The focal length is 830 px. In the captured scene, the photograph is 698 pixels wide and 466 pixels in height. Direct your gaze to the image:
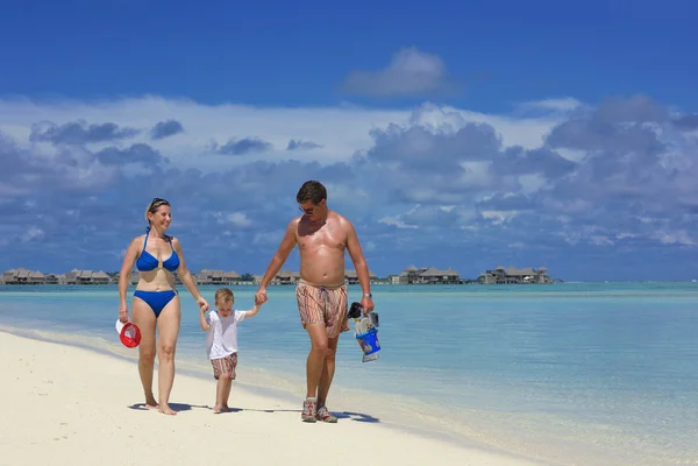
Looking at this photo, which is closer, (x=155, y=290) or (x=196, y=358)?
(x=155, y=290)

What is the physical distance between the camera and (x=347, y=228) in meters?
6.93

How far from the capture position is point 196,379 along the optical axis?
9.92 meters

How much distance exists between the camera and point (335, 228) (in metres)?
6.89

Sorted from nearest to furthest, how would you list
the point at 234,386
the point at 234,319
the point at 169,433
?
the point at 169,433, the point at 234,319, the point at 234,386

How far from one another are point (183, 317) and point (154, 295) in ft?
82.7

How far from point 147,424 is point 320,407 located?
4.80 ft

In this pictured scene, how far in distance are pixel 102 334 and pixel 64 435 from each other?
49.6 feet

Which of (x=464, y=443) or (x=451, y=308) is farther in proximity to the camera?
(x=451, y=308)

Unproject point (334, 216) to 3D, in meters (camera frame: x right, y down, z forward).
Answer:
(-0.12, -0.14, 6.97)

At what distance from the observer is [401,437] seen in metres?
6.45

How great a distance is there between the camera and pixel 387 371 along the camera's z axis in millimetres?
12172

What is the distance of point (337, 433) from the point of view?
635 cm

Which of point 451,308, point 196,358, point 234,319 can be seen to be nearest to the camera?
point 234,319

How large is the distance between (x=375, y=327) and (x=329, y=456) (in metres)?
1.62

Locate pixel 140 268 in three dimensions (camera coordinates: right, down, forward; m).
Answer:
(-1.74, 0.30, 6.89)

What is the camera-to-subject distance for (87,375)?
973cm

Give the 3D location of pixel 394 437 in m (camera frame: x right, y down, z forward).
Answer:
(0.36, 1.59, 6.42)

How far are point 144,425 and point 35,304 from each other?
46.8 metres

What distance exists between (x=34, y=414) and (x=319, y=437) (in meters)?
2.24

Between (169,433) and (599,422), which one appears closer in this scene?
(169,433)

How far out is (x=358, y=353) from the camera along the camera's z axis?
14.7 metres

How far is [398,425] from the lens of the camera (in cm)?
732
